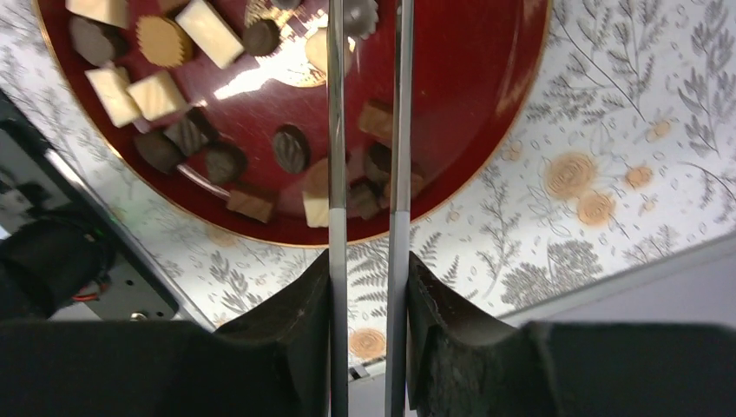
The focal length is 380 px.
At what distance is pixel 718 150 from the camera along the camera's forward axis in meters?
0.282

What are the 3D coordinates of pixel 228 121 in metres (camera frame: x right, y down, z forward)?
(-0.103, -0.066, 0.270)

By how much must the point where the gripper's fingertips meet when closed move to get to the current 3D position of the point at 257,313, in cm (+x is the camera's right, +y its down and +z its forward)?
(-2.5, 0.4, -6.5)

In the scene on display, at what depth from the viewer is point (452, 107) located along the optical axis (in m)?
0.265

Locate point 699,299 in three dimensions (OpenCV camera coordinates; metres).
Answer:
(0.307, 0.081, 0.347)

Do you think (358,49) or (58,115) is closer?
(358,49)

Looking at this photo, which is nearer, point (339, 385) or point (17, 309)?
point (339, 385)

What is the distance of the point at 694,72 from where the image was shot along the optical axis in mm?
257

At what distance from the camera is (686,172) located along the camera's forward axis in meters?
0.290

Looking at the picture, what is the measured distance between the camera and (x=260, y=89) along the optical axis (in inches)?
10.23

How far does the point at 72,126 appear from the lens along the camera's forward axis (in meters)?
0.274

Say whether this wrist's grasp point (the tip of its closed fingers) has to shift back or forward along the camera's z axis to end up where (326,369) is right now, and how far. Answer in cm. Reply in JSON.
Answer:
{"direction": "back", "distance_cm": 4.5}

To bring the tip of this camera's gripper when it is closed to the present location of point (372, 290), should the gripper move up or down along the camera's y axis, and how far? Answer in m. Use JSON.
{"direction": "down", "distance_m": 0.052}

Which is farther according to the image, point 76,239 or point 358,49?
point 76,239

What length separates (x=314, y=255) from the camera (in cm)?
32.5

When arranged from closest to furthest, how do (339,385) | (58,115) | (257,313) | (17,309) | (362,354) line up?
(257,313) < (339,385) < (17,309) < (58,115) < (362,354)

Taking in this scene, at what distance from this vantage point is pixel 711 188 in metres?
0.296

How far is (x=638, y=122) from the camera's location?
0.894ft

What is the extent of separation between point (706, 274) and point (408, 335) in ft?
1.271

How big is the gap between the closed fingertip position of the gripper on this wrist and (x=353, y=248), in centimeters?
17.3

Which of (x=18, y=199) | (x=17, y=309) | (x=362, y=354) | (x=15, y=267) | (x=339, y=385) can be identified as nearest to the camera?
(x=339, y=385)

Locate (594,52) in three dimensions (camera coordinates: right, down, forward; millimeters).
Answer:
(151, -108, 251)

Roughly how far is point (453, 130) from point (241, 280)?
22.3cm

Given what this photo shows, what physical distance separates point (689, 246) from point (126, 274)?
0.490 metres

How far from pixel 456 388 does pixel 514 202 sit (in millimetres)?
270

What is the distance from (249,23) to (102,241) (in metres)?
0.214

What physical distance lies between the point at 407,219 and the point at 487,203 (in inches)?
8.20
